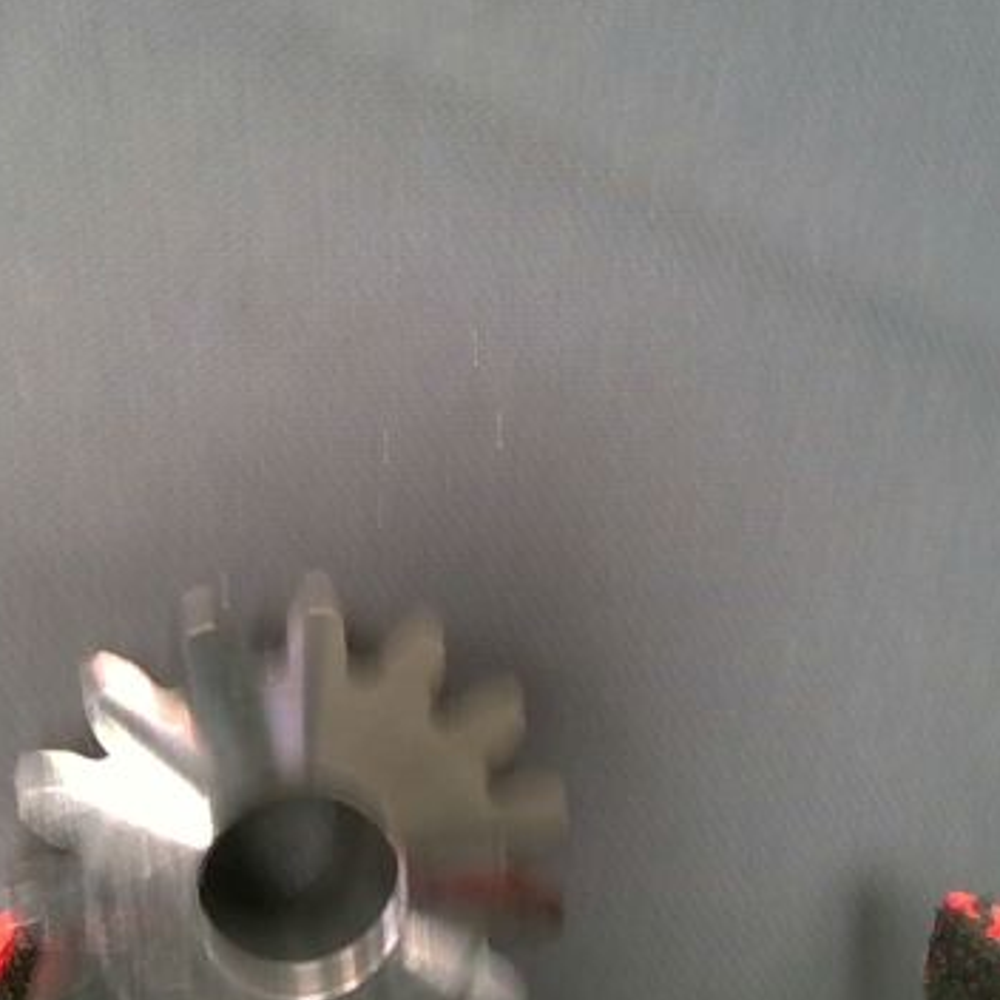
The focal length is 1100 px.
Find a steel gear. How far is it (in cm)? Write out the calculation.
Pixel: (382, 805)
Edges: (80, 936), (559, 784)
Span in pixels = sqrt((559 - 80)**2 + (936 - 784)**2) = 503 px
Physical span ~ 4.0 cm
Distance = focal length * physical span / span in pixels = 1100 * 4.0 / 503 = 8.7 cm
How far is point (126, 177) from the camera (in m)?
0.100
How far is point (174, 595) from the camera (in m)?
0.104
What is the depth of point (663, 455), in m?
0.113
